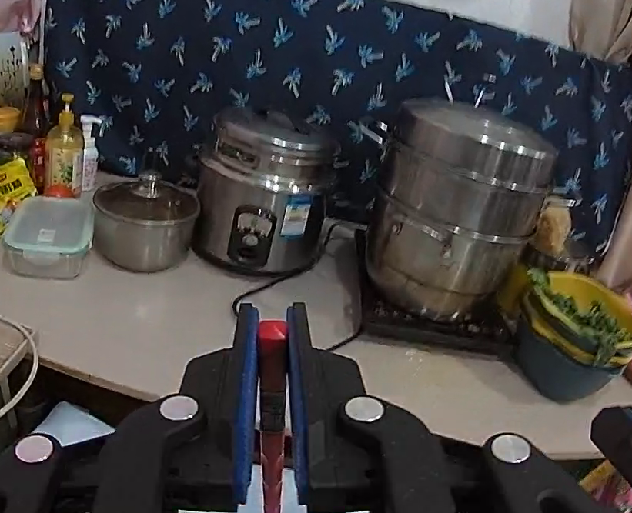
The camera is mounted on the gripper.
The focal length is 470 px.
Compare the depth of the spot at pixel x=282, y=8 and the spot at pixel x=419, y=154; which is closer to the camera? spot at pixel x=419, y=154
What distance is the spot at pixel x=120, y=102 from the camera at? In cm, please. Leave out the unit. 100.8
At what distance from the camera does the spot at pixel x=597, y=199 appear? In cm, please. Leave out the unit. 92.3
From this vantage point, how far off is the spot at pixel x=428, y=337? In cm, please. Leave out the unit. 75.1
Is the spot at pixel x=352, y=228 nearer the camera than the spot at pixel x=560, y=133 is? no
